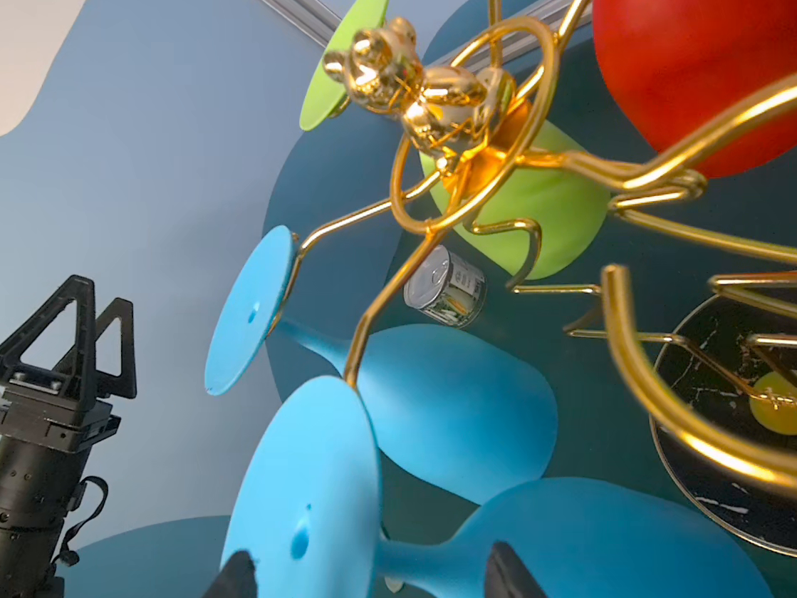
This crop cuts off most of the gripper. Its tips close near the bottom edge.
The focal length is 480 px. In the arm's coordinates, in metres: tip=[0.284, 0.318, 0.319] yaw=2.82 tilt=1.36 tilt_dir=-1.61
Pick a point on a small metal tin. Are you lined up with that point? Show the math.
Small metal tin: at (444, 289)
Spot straight below the gripper: (355, 571)
Offset right in the picture ≈ -0.159 m, after correcting for the viewing angle (in raw pixels, the point is right of the landing spot)
Offset up in the picture ≈ 0.339 m
Picture right, in the arm's axes = (cos(yaw), sin(yaw)) = (cos(2.82), sin(2.82)) = (-0.949, 0.316)
Picture up, in the arm's axes = (-sin(yaw), cos(yaw)) = (-0.316, -0.949)
Move = offset right · picture right + offset up · picture up = -0.159 · (-0.949, 0.316) + 0.339 · (-0.316, -0.949) = (0.044, -0.372) m
New position = tip + move = (0.284, 0.318) + (0.044, -0.372) = (0.328, -0.054) m
Length of the move = √(0.044² + (-0.372)²) = 0.375 m
Lined up (within 0.02 m)? 0.375 ≥ 0.02, so no
